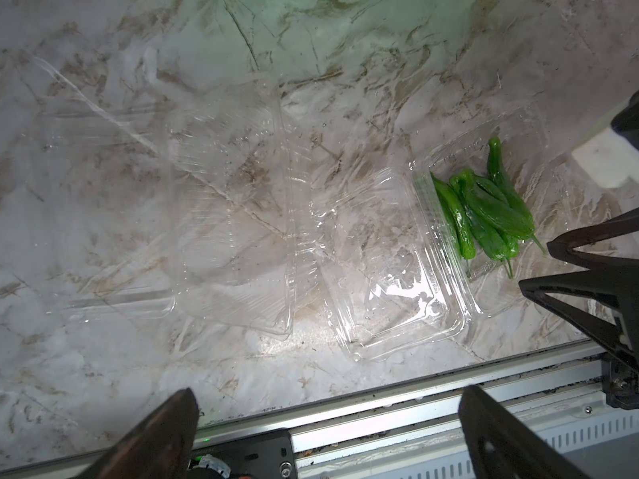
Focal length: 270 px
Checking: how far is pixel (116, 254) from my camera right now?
Its depth is about 27.9 centimeters.

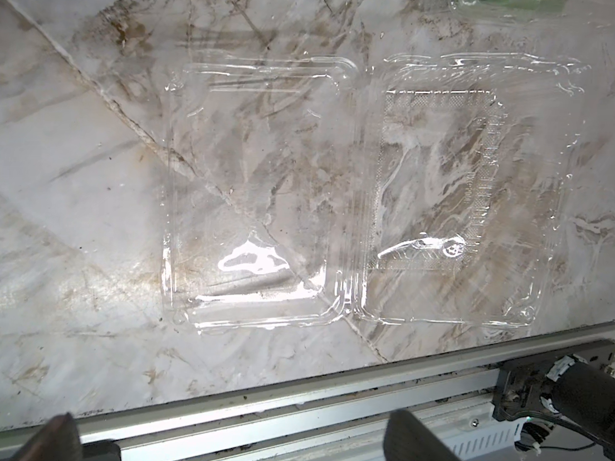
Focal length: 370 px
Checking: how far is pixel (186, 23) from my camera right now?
Its depth is about 21.8 centimeters.

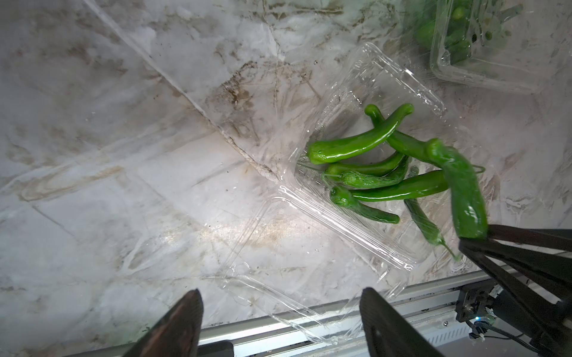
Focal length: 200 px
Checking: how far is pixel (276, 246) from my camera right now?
Its depth is about 24.1 centimeters.

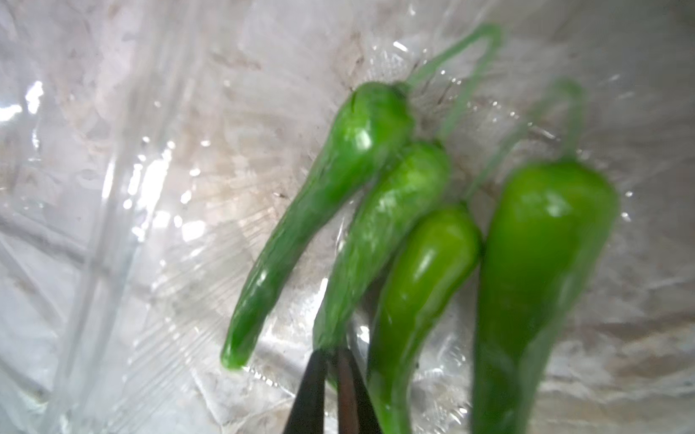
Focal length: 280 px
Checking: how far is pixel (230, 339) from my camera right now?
Its depth is about 11.3 centimeters.

